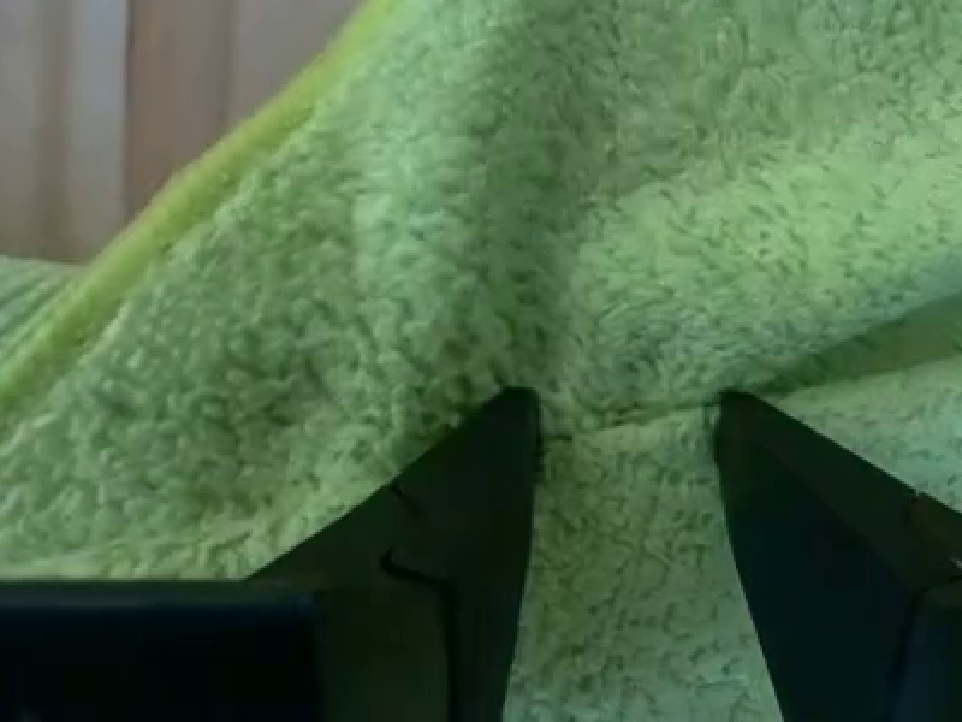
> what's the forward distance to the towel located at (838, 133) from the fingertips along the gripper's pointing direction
Approximately 1.1 centimeters.
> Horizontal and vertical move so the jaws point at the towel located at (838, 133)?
2.7 centimeters to the right / 4.0 centimeters up.
